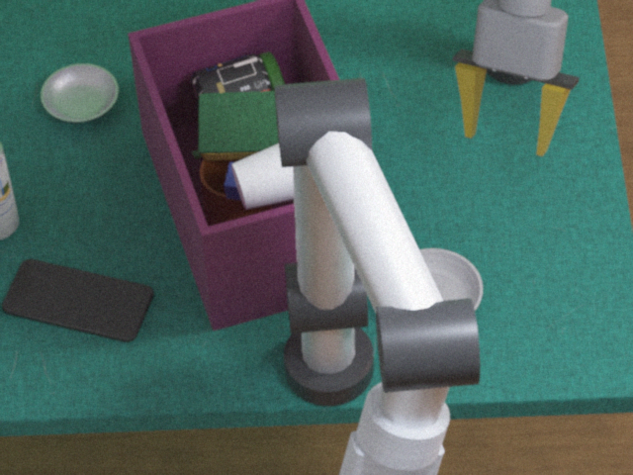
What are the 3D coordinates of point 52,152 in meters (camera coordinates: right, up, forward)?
(-0.308, 0.099, 2.397)

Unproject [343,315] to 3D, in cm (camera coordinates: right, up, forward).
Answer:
(2.7, -7.8, 206.2)

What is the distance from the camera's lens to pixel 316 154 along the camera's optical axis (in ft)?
5.78

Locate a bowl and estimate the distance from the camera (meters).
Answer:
[79, 92], 2.448 meters

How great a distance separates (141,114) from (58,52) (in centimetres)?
19.2

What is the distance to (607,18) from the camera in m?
3.41

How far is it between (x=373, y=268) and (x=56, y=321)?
2.039 ft

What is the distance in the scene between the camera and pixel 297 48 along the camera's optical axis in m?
2.37

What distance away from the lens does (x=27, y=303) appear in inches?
88.77

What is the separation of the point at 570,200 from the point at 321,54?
1.095 ft

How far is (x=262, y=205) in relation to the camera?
2.18 metres

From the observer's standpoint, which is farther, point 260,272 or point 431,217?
point 431,217

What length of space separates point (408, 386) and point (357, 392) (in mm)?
473

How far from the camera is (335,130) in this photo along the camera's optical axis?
5.768 feet

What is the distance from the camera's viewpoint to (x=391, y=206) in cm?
173.9

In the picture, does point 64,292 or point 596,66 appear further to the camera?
point 596,66

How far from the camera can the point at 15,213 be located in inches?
90.90
